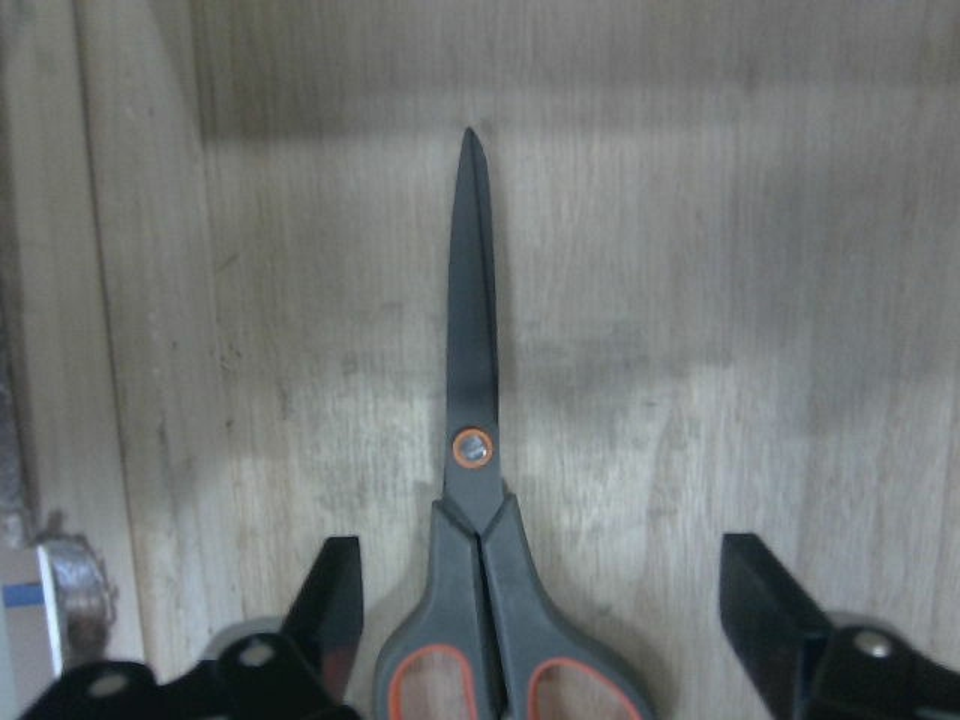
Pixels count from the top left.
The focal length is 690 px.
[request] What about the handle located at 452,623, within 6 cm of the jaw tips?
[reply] Yes.
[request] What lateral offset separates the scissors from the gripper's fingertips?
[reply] 1.2 cm to the left.
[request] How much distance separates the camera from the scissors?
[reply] 18.5 cm.
